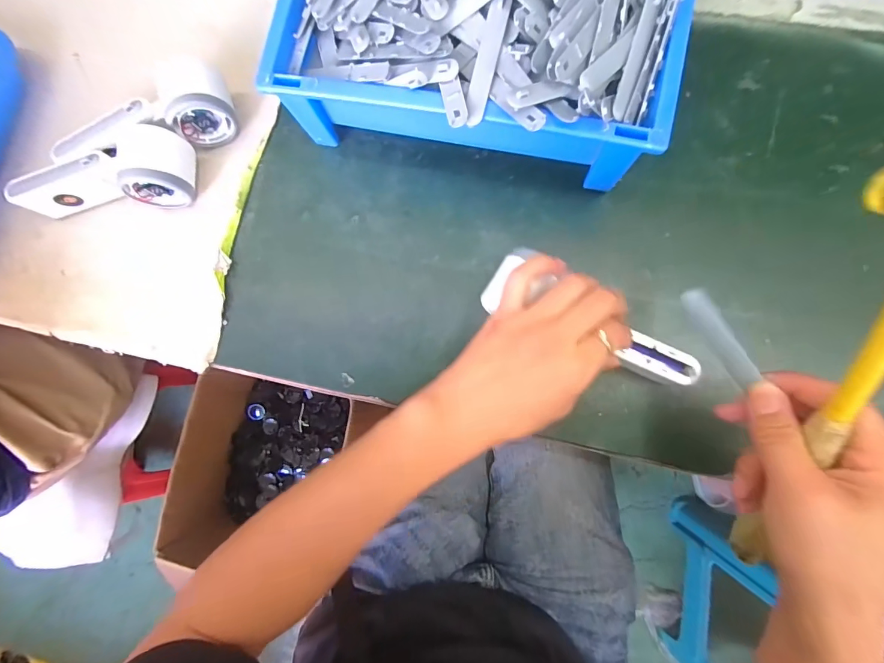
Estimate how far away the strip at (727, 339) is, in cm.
25.5
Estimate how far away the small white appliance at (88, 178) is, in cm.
37.5
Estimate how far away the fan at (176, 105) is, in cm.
37.9
